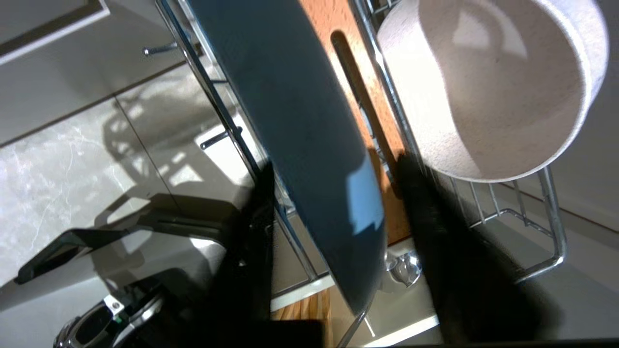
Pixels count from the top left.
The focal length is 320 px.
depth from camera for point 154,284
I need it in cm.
Looks like 56.0 cm.
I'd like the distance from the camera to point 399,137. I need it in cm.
Maybe 19.3 cm.
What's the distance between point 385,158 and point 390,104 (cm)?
~3.3 cm
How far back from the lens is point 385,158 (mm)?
196 mm from the camera.
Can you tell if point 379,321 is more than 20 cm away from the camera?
yes
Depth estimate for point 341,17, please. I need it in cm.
That's 17.4 cm.
